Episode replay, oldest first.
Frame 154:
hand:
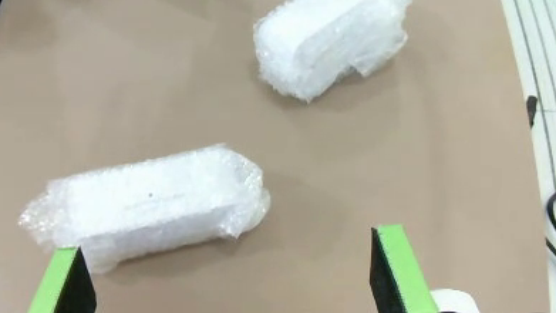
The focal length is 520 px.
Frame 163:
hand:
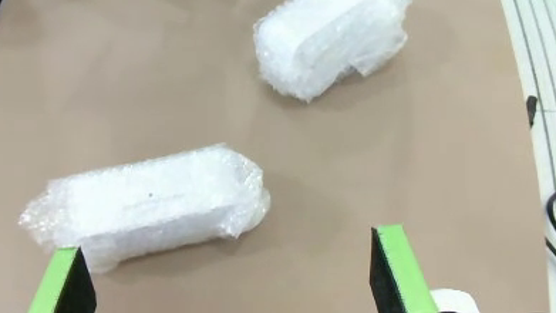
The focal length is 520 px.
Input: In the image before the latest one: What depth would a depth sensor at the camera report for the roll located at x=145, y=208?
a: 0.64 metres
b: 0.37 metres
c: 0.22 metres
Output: b
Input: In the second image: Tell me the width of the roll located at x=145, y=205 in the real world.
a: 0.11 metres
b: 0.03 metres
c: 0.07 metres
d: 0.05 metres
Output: c
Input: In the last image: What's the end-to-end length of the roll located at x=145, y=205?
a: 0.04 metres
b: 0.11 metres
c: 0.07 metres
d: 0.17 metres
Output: d
